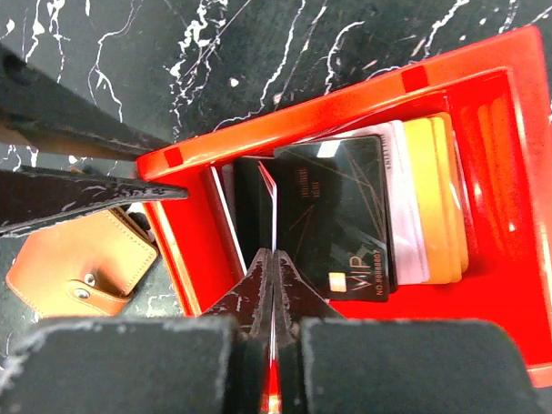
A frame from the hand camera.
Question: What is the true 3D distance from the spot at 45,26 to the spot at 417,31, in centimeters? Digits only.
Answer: 22.2

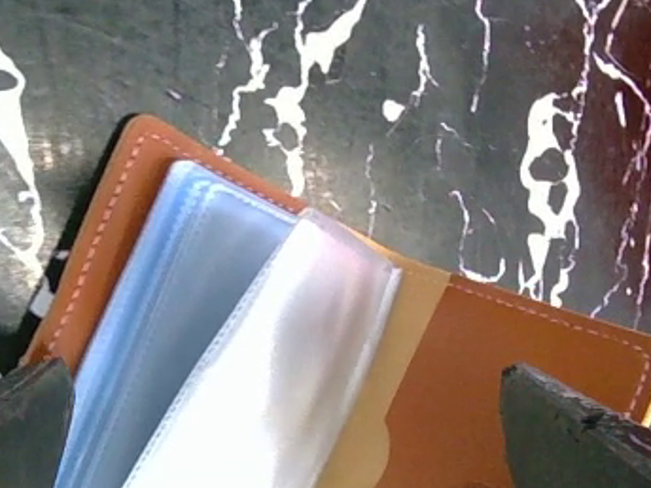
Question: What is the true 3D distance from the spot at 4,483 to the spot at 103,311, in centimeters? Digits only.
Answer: 5.0

